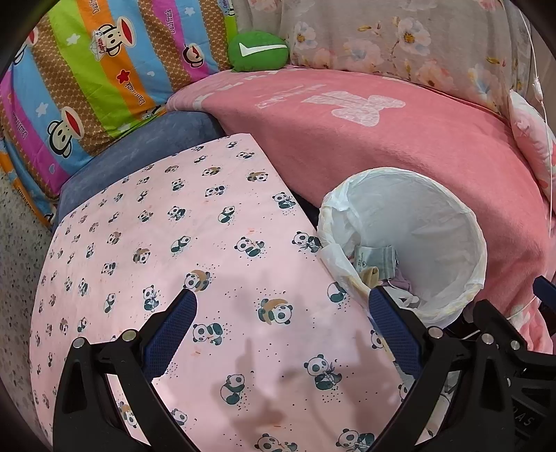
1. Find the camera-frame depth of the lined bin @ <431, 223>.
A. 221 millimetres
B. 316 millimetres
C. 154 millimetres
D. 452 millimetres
B
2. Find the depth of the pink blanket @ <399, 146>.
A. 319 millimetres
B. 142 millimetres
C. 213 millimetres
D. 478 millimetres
A
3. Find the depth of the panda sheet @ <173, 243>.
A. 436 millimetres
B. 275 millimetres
B
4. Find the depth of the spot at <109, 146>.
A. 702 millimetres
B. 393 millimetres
A
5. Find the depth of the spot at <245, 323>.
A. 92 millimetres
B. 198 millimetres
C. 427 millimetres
B
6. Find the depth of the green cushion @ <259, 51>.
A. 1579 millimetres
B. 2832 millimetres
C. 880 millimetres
C
